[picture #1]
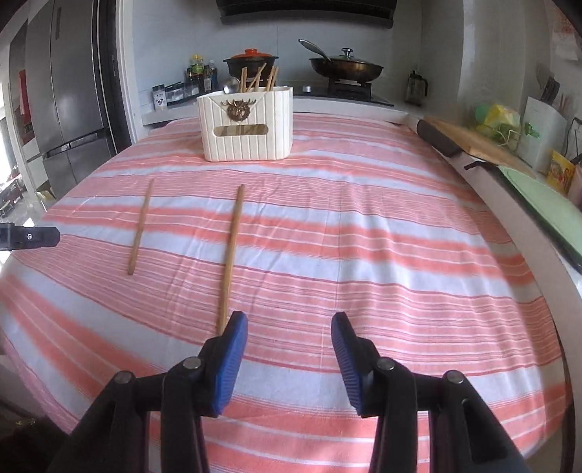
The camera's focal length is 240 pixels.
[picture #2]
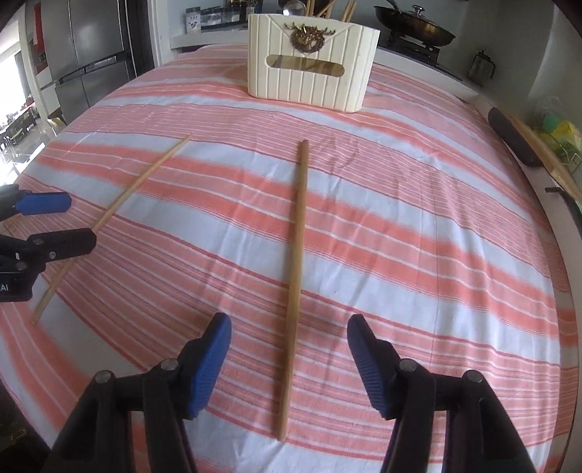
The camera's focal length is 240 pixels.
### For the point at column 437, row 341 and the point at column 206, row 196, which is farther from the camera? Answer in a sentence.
The point at column 206, row 196 is further away.

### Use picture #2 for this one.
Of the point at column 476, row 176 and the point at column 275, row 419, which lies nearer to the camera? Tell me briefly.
Looks like the point at column 275, row 419.

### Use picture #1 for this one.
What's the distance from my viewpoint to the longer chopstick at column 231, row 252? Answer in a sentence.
Its depth is about 227 mm.

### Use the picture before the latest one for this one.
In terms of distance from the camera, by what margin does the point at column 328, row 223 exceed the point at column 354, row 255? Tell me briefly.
41 mm, approximately.

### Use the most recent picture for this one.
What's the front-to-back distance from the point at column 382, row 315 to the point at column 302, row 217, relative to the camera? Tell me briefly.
Around 35 mm deeper.

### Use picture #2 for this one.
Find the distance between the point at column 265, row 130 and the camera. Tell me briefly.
Roughly 236 mm.

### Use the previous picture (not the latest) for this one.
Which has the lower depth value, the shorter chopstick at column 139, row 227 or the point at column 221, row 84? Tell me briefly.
The shorter chopstick at column 139, row 227, it seems.

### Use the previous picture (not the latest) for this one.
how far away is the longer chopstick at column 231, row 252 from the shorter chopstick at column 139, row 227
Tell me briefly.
roughly 145 mm

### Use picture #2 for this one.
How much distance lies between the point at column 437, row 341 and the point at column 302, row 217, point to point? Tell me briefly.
Somewhere around 126 mm.

